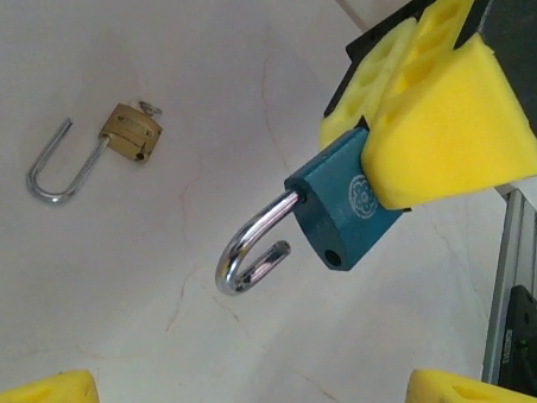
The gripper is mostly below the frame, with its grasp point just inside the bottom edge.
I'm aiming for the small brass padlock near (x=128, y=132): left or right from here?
Left for the small brass padlock near (x=128, y=132).
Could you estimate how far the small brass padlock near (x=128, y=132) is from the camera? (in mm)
About 261 mm.
